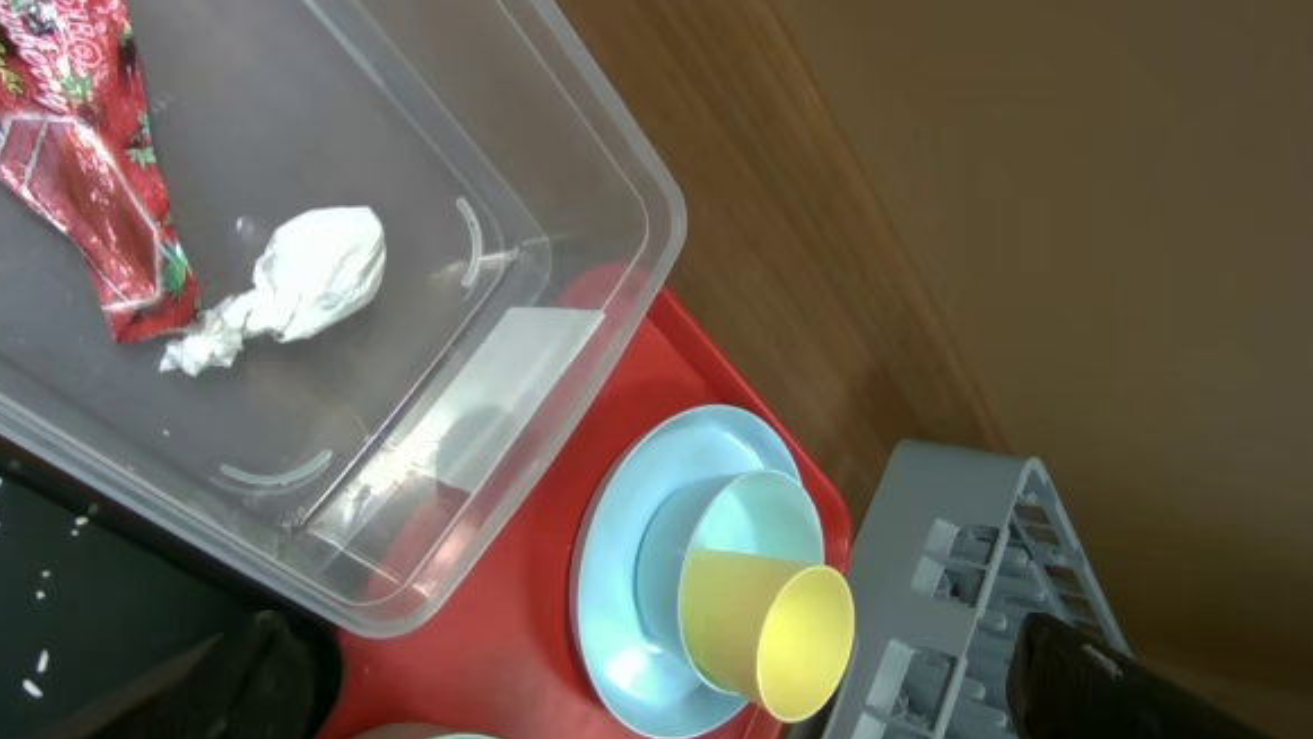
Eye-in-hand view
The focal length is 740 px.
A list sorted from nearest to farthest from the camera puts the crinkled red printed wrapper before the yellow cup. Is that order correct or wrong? Correct.
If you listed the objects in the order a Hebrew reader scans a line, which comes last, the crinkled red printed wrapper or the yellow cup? The crinkled red printed wrapper.
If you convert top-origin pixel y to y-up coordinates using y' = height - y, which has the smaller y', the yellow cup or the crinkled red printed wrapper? The yellow cup.
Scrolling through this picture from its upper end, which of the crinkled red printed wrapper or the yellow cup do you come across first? The crinkled red printed wrapper.
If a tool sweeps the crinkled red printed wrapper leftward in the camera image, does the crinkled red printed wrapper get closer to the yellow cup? No.
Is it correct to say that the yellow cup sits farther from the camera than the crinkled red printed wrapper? Yes.
